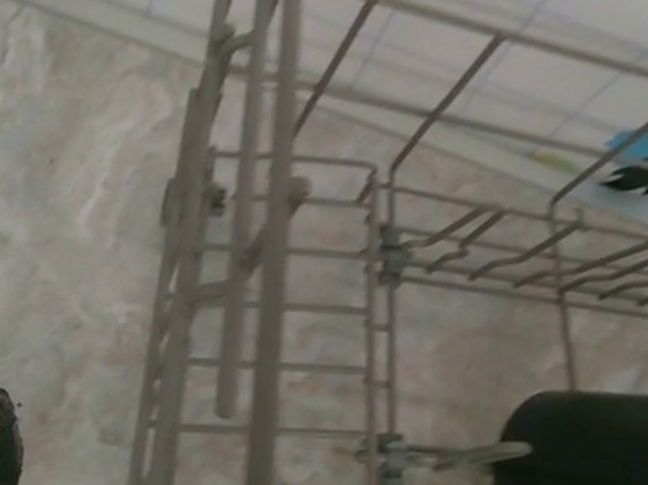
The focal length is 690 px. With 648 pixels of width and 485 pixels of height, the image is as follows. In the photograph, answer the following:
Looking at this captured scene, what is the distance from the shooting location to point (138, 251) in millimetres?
377

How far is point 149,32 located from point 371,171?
17.4 centimetres

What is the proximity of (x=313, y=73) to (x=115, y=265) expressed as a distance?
7.90 inches

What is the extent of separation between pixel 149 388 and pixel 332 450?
0.099m

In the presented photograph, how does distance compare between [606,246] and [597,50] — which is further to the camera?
[606,246]

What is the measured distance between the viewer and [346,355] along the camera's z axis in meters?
0.390

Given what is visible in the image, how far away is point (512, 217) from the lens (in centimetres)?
46.7

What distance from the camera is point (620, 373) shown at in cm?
44.0

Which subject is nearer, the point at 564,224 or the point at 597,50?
the point at 597,50

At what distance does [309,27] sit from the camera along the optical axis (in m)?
0.450

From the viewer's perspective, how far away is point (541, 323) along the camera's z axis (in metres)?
0.438

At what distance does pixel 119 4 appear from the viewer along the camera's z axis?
0.453 m

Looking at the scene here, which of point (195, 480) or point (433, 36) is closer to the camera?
point (195, 480)

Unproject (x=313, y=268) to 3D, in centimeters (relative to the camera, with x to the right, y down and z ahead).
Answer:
(-0.6, 1.5, 40.5)

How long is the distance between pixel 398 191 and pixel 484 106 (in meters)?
0.098

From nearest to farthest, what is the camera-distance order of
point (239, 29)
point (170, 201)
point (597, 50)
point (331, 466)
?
point (331, 466) → point (170, 201) → point (597, 50) → point (239, 29)

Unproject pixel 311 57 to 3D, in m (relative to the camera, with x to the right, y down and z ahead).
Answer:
(-0.008, -0.129, 0.473)

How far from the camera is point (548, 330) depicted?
0.437 metres

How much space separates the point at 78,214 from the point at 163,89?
0.098 meters

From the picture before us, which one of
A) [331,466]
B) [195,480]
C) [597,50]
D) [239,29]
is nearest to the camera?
[195,480]

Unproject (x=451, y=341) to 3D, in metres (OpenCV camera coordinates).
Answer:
(0.075, 0.058, 0.412)

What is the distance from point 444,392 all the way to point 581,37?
0.231 metres

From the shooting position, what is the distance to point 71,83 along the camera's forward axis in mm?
405
